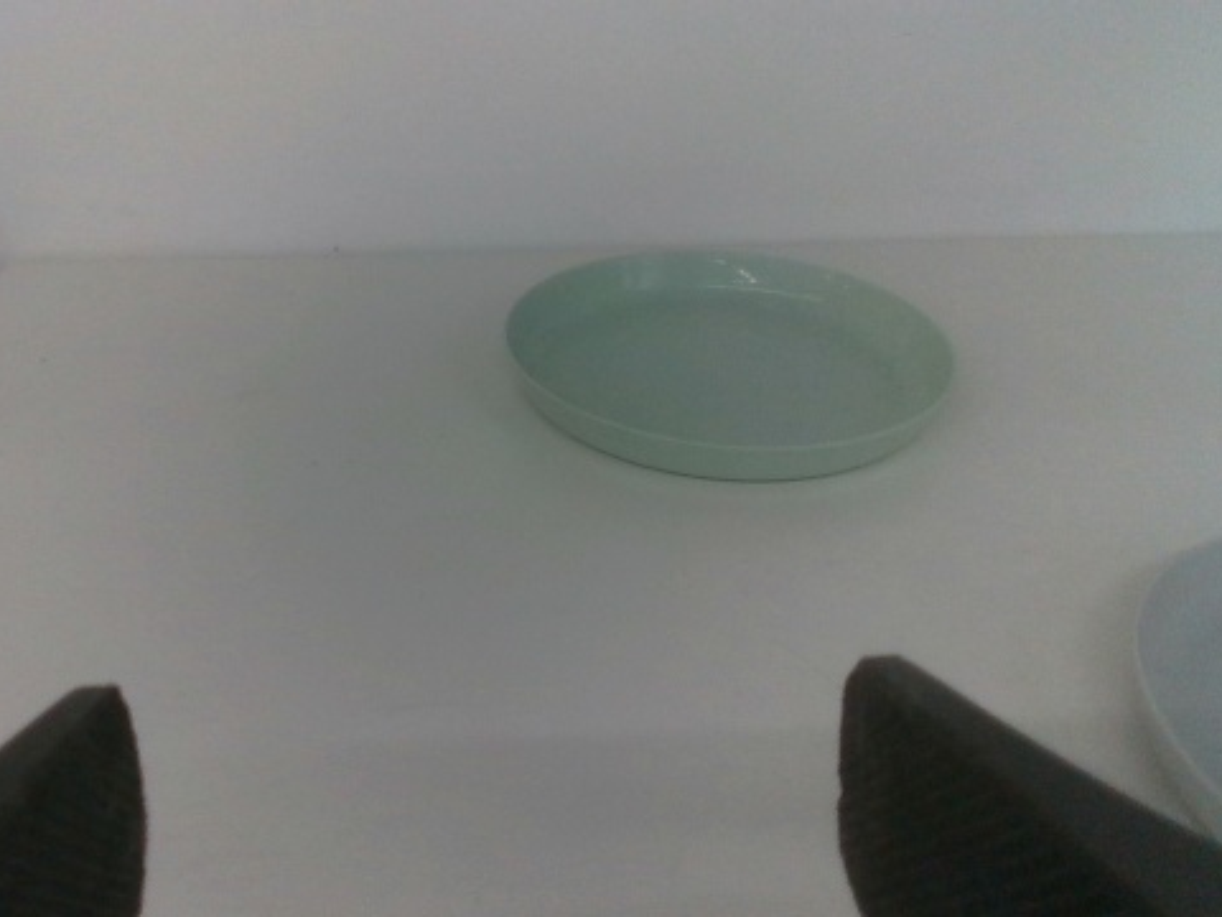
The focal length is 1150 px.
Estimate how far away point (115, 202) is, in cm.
61.0
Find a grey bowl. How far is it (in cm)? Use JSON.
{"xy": [1215, 673], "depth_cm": 33.7}
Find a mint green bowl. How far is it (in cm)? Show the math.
Pixel: (731, 360)
Endpoints: (518, 365), (953, 365)
Size in pixels = 953 − 518 = 435 px
Actual size ≈ 18.0 cm
Depth = focal length × actual size / size in pixels = 1150 × 18.0 / 435 = 47.6 cm
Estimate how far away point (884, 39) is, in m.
0.578
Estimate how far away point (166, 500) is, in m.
0.428
